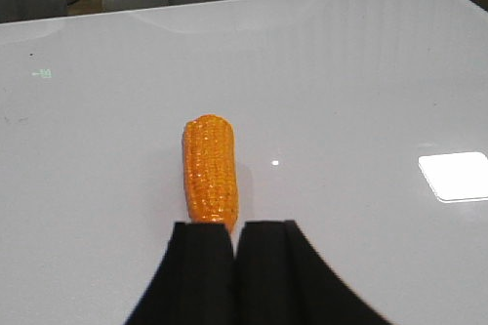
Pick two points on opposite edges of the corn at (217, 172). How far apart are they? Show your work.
Real span ≈ 3.8 cm
Edges: (185, 174), (235, 172)
Apparent span = √((235 − 185)² + (174 − 172)²) = 50 px
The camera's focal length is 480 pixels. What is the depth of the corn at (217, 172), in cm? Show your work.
Distance = focal length × real span ÷ apparent span = 480 × 3.8 ÷ 50 = 36.5 cm
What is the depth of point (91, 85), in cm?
61.1
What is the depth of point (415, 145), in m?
0.430
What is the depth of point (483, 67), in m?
0.545
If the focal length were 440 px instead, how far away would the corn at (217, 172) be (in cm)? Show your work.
Distance = focal length × real span ÷ apparent span = 440 × 3.8 ÷ 50 = 33.4 cm
